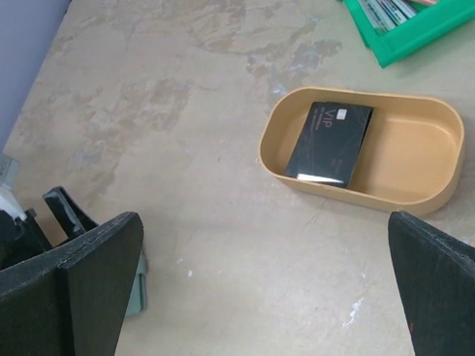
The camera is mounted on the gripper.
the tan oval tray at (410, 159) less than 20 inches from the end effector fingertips Yes
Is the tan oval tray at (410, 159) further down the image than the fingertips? No
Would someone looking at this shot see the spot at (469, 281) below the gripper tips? Yes
